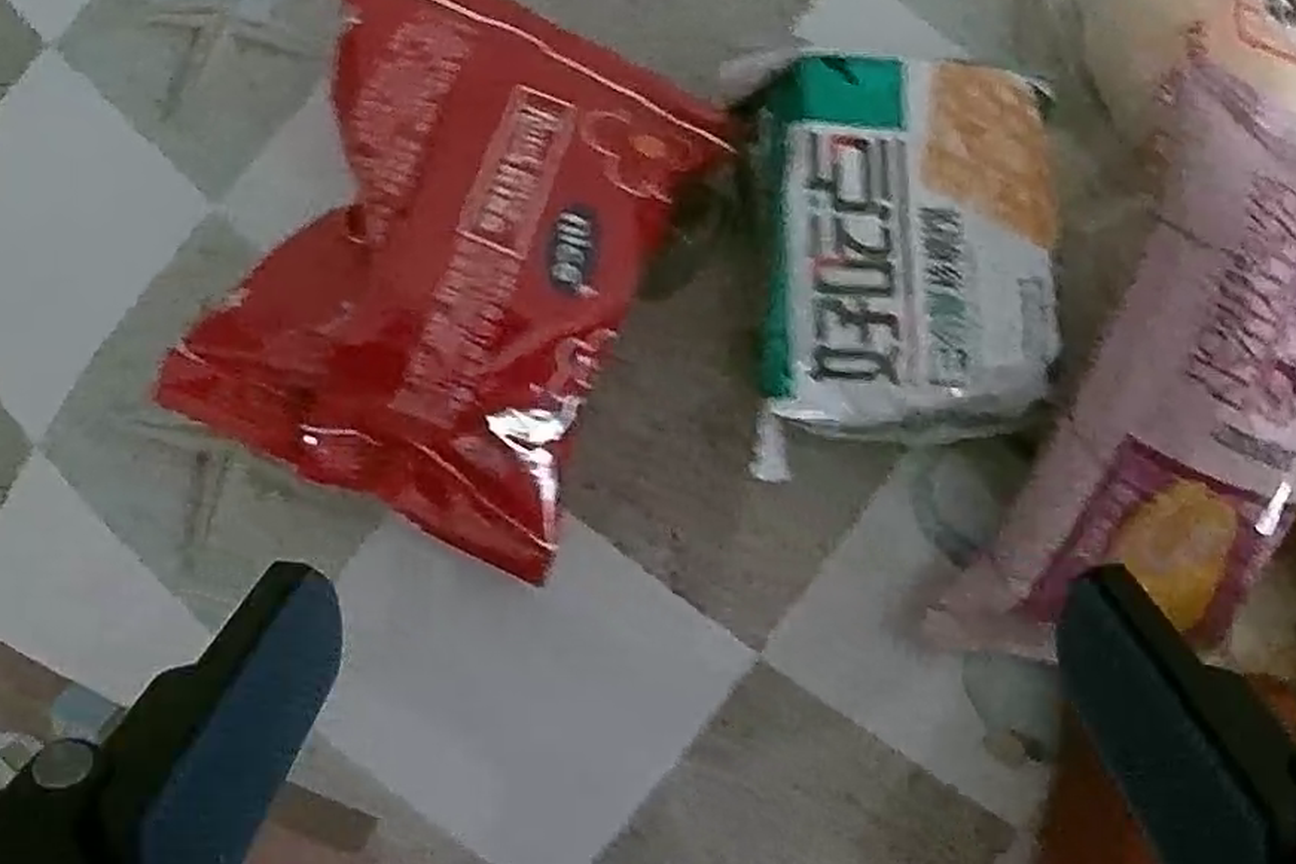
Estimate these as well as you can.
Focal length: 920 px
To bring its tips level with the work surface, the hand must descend 2.5 cm.
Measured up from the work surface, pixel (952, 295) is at 2.5 cm.
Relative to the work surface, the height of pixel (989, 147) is 2.7 cm.
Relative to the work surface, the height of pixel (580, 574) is 0.0 cm.
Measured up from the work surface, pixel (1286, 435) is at 4.7 cm.
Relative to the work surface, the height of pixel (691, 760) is 0.0 cm.
